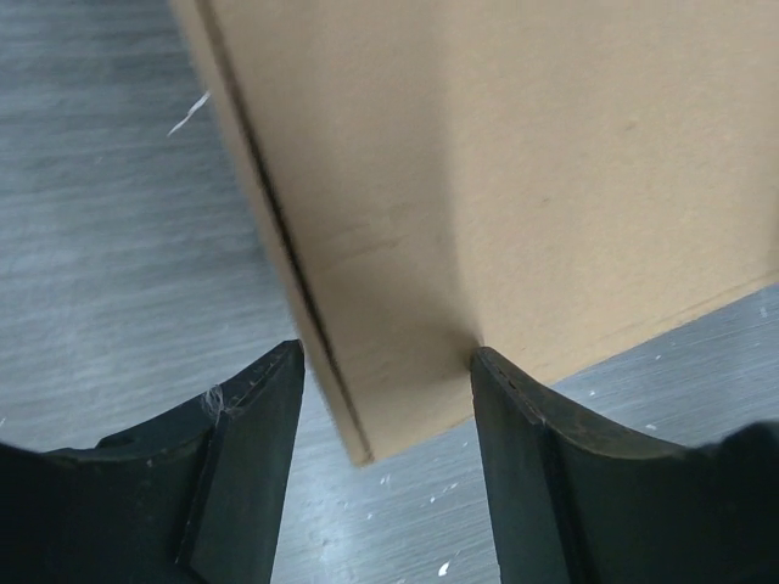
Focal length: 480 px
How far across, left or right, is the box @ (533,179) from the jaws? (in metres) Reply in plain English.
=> The arm's lateral step to align the jaws with the box @ (533,179) is 0.046 metres to the right.
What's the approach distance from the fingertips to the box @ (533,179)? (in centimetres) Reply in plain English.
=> Along the gripper's pointing direction, the box @ (533,179) lies ahead of the fingertips by 3.8 centimetres.
